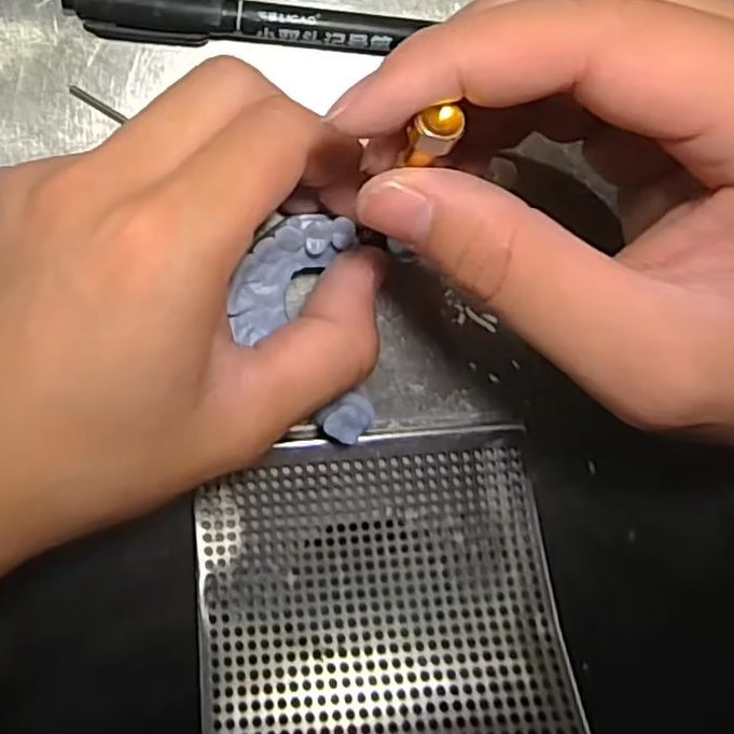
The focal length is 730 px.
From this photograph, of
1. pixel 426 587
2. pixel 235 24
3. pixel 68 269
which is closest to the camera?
pixel 68 269

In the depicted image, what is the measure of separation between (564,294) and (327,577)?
11.7cm

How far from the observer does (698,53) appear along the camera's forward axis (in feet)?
0.40

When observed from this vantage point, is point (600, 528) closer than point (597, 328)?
No

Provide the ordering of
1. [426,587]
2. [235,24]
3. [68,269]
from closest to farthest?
[68,269] → [235,24] → [426,587]

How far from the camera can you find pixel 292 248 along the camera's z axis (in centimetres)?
19.3

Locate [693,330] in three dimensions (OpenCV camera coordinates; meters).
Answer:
(0.056, -0.008, 0.142)

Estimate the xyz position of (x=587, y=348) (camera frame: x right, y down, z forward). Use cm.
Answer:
(4.0, -0.5, 14.6)

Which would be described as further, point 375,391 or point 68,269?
point 375,391

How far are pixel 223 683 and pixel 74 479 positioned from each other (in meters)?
0.09

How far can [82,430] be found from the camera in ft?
0.49

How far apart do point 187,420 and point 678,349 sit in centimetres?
9.6

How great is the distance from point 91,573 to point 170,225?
135 millimetres

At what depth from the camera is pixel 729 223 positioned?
139 mm

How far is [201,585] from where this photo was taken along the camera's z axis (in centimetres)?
21.4

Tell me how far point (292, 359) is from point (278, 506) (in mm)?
63

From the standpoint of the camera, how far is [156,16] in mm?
184

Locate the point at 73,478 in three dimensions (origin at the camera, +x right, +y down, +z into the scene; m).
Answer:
(-0.063, 0.023, 0.154)

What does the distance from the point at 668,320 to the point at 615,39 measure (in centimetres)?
5.2

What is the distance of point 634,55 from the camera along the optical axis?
12.0 cm

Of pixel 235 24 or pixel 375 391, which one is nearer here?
pixel 235 24

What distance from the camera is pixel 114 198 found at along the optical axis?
142 millimetres

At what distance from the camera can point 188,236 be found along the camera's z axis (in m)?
0.14
